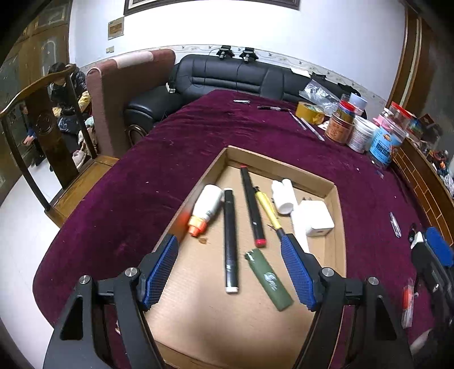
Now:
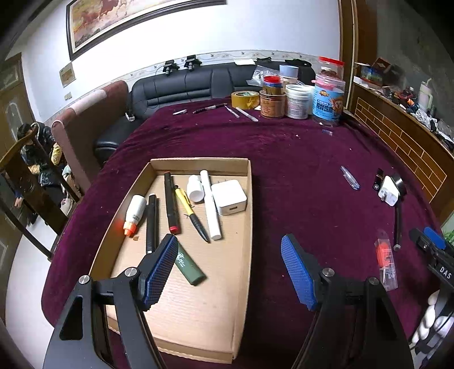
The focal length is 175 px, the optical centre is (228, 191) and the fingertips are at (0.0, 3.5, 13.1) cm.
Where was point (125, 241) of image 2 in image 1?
[186, 240]
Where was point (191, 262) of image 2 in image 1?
[283, 285]
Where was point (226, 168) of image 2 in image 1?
[308, 184]
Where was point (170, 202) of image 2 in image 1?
[254, 207]
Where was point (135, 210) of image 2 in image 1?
[211, 205]
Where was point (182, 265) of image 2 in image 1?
[273, 288]
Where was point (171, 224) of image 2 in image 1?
[259, 236]
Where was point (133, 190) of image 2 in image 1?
[207, 178]
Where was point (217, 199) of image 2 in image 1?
[310, 219]
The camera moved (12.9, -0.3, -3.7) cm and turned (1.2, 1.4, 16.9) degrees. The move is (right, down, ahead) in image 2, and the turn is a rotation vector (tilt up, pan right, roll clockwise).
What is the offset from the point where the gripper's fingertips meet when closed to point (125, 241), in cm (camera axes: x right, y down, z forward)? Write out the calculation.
Same point in image 1: (186, 240)
Lens distortion: too large to triangulate
Depth ≈ 23.7 cm
Right of the camera ≈ -16.4 cm
Down from the camera ≈ 7.9 cm
Offset = (right, down, depth) − fingertips = (-16.4, 7.9, 23.7) − (0.0, 3.5, 13.1) = (-16.4, 4.4, 10.6) cm
Between the fingers? no
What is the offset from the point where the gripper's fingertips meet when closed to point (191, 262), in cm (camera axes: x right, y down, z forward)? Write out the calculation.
Same point in image 1: (283, 285)
Lens distortion: too large to triangulate
Depth ≈ 20.3 cm
Right of the camera ≈ -4.6 cm
Down from the camera ≈ 8.8 cm
Offset = (right, down, depth) − fingertips = (-4.6, 8.8, 20.3) − (0.0, 3.5, 13.1) = (-4.6, 5.3, 7.2) cm
Between the fingers? no
